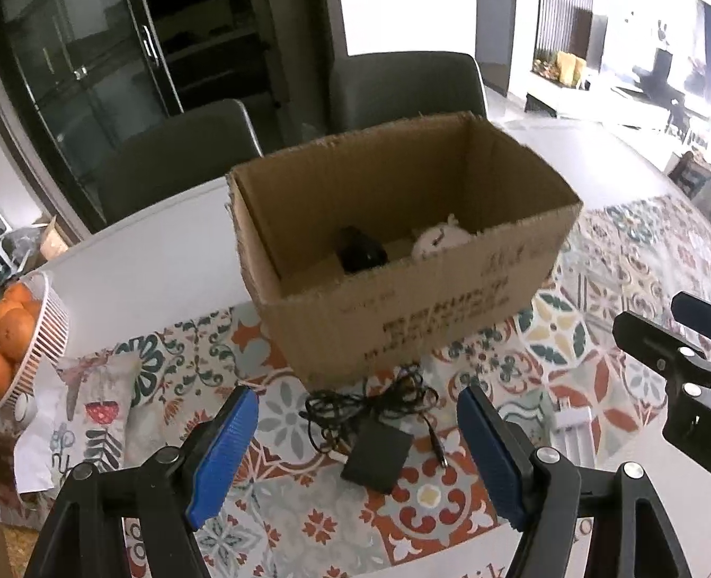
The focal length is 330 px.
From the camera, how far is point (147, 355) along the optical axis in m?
0.321

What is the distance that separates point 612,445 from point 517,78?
9.926 ft

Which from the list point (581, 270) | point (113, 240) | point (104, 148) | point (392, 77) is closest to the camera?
point (581, 270)

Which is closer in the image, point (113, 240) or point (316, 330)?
point (316, 330)

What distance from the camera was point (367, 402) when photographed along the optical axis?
249 mm

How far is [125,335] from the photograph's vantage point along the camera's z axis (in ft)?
1.124

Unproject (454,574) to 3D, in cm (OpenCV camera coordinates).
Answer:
(7.8, 22.3, 17.4)

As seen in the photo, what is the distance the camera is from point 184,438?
26.1cm

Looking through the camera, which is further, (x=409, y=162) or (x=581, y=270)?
(x=581, y=270)

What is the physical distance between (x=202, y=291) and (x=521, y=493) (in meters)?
0.388

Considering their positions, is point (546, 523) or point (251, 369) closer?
point (546, 523)

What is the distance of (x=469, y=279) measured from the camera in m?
0.205

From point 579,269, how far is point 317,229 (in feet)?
1.041

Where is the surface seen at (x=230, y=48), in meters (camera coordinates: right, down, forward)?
(-0.662, -1.290, 1.289)

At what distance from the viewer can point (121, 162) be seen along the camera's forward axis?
0.494 meters

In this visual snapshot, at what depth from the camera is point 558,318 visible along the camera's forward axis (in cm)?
30.0

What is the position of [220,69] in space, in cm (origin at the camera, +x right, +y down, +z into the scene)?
(-74.2, -122.4, 138.5)

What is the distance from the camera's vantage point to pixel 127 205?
53.5 cm

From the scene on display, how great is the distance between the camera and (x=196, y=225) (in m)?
0.450

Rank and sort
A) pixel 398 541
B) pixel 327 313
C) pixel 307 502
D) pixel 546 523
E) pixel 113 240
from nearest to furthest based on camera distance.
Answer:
pixel 546 523 → pixel 327 313 → pixel 398 541 → pixel 307 502 → pixel 113 240

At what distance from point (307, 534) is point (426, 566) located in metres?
0.100

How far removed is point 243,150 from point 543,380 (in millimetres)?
584

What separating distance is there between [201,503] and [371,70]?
2.580 feet
